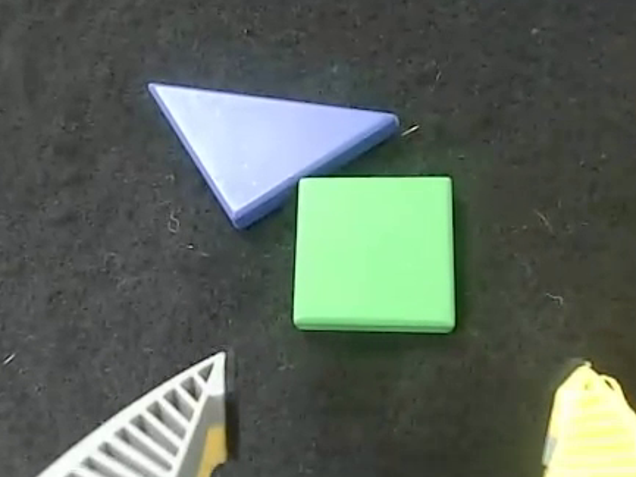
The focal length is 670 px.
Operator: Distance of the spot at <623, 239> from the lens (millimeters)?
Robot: roughly 156 millimeters
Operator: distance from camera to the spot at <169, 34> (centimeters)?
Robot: roughly 18.7 centimeters
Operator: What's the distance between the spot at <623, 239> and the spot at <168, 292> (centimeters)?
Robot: roughly 10.6 centimeters
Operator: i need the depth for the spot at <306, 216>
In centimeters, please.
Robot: roughly 15.3 centimeters
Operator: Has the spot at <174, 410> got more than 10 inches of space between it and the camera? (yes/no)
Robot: no
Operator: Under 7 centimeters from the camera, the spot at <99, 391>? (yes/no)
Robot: no
